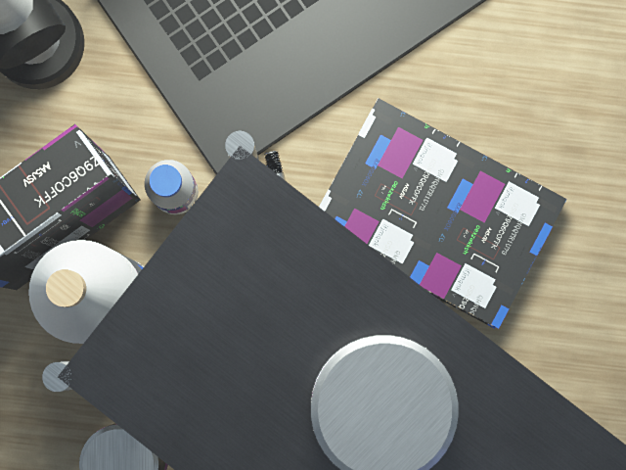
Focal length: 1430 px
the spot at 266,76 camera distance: 1.46 m
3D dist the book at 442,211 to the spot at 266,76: 0.23 m
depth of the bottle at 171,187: 1.36 m
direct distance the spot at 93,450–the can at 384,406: 0.58 m
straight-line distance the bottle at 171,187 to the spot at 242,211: 0.50 m
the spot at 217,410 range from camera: 0.85 m
